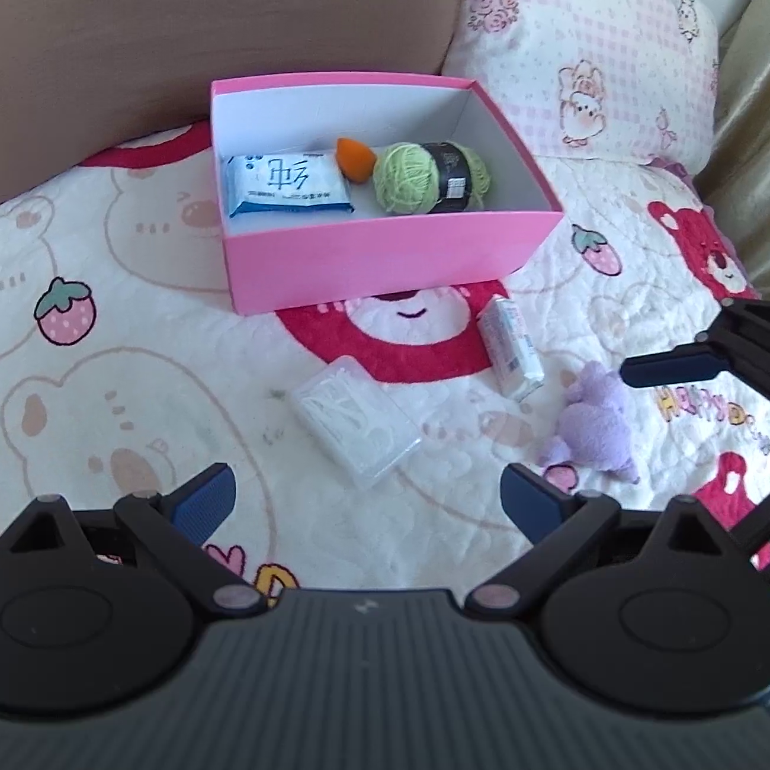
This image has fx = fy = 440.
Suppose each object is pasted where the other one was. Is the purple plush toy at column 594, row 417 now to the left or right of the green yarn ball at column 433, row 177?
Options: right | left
left
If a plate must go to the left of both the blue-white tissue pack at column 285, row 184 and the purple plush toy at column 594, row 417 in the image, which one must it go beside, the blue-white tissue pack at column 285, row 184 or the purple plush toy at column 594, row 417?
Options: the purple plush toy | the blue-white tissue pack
the blue-white tissue pack
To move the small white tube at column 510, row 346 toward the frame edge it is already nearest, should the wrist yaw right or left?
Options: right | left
left
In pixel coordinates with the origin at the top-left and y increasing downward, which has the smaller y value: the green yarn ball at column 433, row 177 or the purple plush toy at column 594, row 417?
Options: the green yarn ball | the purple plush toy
the green yarn ball
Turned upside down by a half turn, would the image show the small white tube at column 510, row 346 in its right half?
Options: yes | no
no
